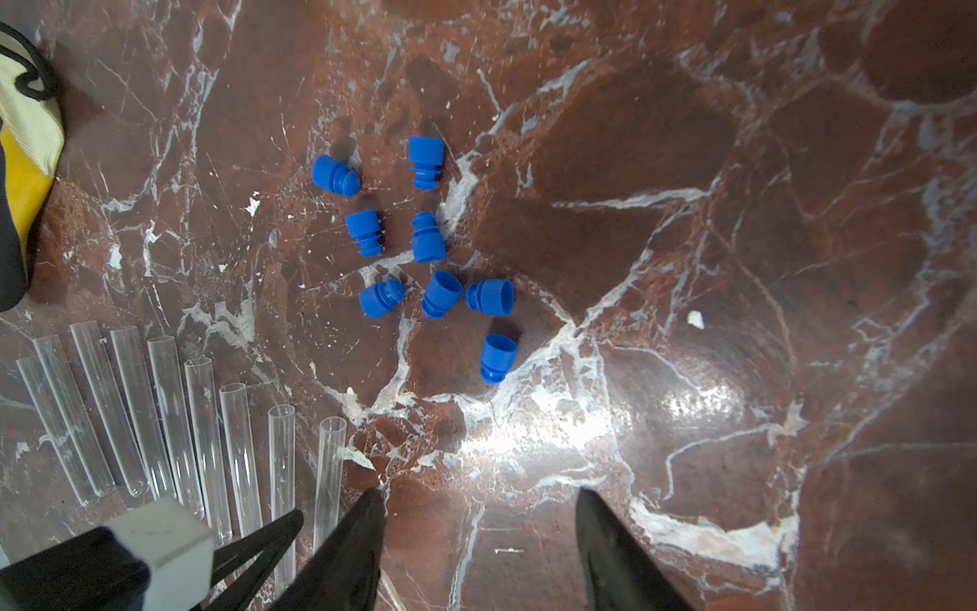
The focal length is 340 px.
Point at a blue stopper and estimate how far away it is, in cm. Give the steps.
Location: (442, 294)
Edge pixels: (427, 315), (453, 276)
Size in pixels = sqrt((453 - 427)^2 + (315 - 276)^2) = 47 px
True size: about 2.2 cm
Depth = focal length * true size / size in pixels = 340 * 2.2 / 47 = 15.9 cm
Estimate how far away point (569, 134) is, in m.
0.143
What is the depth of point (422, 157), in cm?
15.2
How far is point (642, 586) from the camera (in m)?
0.062
